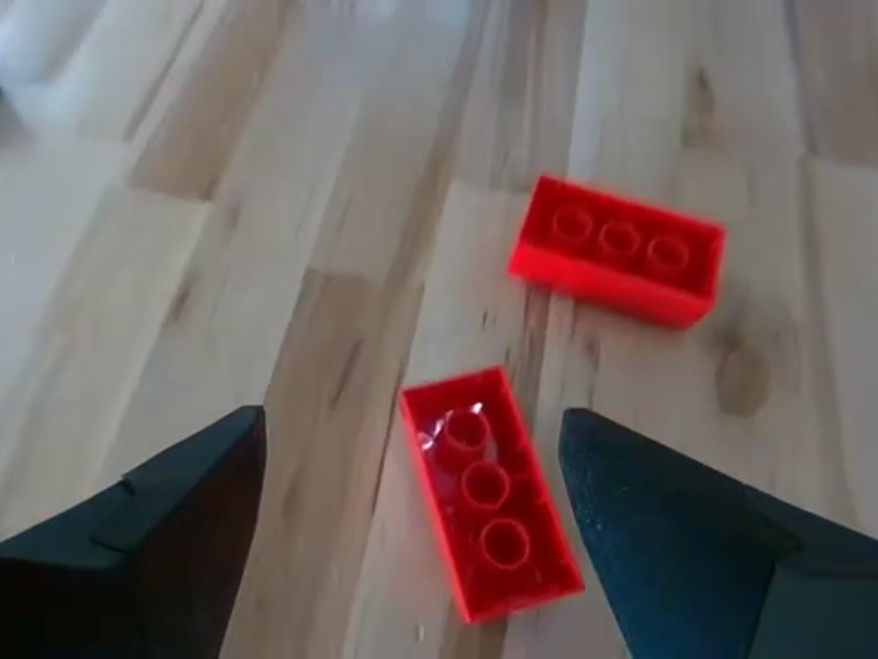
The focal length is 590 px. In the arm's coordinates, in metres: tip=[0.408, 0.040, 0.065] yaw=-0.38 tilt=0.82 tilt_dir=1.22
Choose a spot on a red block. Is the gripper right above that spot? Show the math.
Red block: at (489, 513)
Going straight down, the gripper lands at: (413, 513)
Error right in the picture ≈ 0.019 m
Error up in the picture ≈ -0.003 m
Picture right, in the arm's axes = (cos(yaw), sin(yaw)) = (cos(-0.38), sin(-0.38)) = (0.929, -0.371)
Picture up, in the arm's axes = (-sin(yaw), cos(yaw)) = (0.371, 0.929)
Move = error right × picture right + error up × picture up = 0.019 × (0.929, -0.371) + (-0.003) × (0.371, 0.929) = (0.017, -0.010) m
New position = tip + move = (0.408, 0.040) + (0.017, -0.010) = (0.425, 0.030) m
Distance to move = √(0.017² + (-0.010)²) = 0.01972 m
Lined up (within 0.02 m)? 0.01972 < 0.02, so yes
